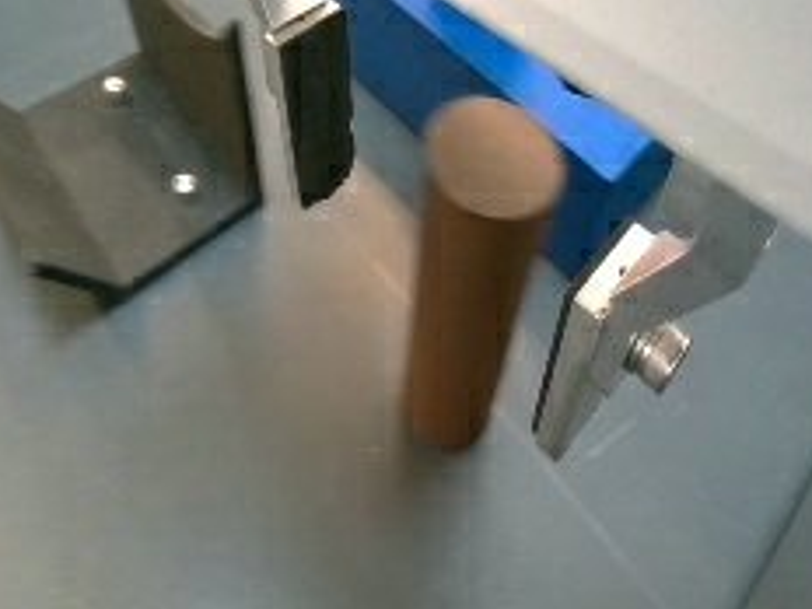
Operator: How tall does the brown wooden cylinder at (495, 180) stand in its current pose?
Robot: About 10.0cm.
